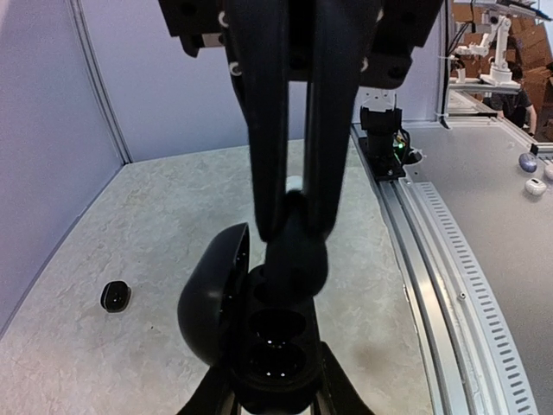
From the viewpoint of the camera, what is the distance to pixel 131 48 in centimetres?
71.1

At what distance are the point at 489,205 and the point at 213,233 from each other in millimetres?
527

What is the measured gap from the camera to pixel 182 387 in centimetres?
29.6

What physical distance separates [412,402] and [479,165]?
0.552m

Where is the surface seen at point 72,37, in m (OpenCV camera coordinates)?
(-0.597, -0.490, 0.633)

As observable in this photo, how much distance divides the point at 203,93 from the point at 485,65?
4.179 feet

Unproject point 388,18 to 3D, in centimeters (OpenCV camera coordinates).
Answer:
(4.2, -6.8, 8.9)

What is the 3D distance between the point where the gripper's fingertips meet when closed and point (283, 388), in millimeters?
36

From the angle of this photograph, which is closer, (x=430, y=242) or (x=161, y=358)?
(x=161, y=358)

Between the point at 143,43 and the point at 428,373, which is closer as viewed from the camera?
the point at 428,373

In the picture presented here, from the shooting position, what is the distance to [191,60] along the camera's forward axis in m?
0.731

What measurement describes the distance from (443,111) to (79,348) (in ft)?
3.410

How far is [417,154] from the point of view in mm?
632

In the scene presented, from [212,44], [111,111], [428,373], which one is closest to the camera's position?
[212,44]

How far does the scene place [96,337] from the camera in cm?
36.1

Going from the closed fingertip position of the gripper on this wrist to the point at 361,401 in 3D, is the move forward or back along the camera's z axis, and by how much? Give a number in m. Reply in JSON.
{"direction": "back", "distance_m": 0.034}

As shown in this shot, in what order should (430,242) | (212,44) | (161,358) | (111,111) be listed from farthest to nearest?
(111,111), (430,242), (161,358), (212,44)

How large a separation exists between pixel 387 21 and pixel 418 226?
1.403 ft

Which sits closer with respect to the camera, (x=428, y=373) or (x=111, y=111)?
(x=428, y=373)

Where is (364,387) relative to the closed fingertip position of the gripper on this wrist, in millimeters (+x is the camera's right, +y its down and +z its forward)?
(98, 149, 176)

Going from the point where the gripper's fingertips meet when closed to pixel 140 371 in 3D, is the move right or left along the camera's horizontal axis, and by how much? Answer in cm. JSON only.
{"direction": "left", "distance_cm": 17.6}

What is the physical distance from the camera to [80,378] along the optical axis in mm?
304

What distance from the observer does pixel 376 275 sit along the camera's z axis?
0.392 meters

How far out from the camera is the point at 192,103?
808 millimetres

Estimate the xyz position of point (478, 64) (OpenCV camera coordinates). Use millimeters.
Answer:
(955, -649, 1042)

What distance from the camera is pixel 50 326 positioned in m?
0.380

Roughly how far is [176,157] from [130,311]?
52.7 cm
